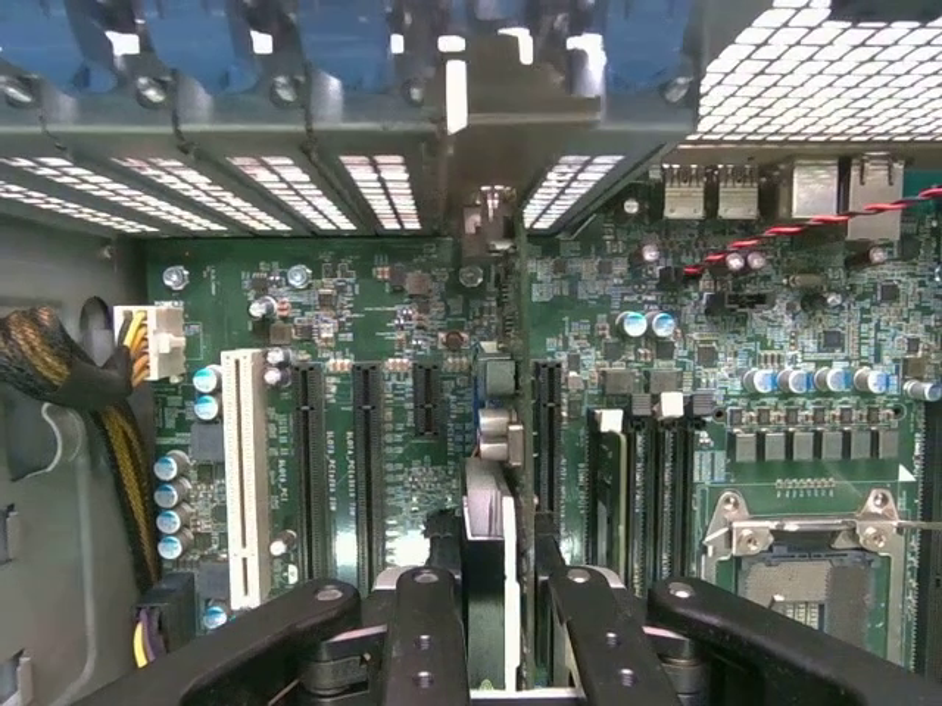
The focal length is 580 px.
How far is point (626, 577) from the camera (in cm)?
20.4
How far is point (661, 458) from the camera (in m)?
0.200
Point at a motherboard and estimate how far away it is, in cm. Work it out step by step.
Location: (727, 397)
Endpoints: (155, 388), (921, 426)
Size in the image = √((921 − 155)² + (426 − 388)²) = 767 px
True size ≈ 27.2 cm
Distance = focal length × true size ÷ size in the image = 580 × 27.2 ÷ 767 = 20.6 cm
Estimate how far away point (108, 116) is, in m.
0.088
